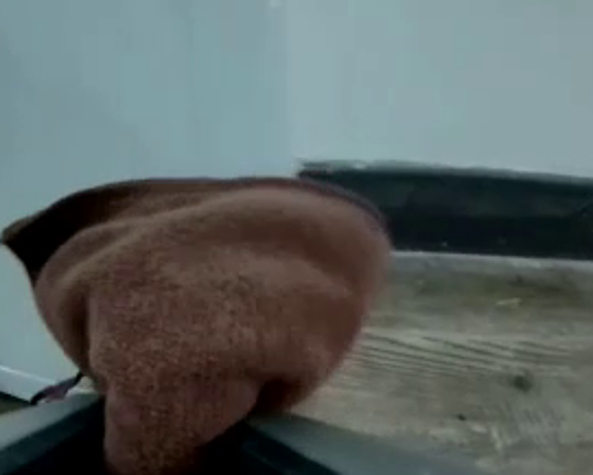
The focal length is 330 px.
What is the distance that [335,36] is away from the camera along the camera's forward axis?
31.4cm

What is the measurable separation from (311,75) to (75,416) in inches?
13.66

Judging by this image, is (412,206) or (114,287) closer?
(114,287)

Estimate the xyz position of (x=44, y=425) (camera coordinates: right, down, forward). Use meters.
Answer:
(-0.053, 0.046, 0.055)

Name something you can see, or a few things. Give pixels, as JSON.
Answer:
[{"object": "floor", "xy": [548, 346]}]

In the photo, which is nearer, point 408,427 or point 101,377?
point 101,377

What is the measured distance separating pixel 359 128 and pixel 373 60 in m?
0.068

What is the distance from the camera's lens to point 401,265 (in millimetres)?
382

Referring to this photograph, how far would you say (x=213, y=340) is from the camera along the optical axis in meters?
0.072

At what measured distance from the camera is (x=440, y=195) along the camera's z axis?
382mm

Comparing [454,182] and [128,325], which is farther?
[454,182]

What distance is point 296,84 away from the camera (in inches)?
13.11

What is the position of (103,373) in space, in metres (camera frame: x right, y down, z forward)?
(-0.043, 0.033, 0.065)

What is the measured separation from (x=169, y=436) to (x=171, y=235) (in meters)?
0.052

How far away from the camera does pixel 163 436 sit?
0.213ft

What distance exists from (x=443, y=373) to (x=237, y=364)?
8.69 inches

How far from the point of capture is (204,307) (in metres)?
0.076

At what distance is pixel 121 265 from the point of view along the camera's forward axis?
78mm
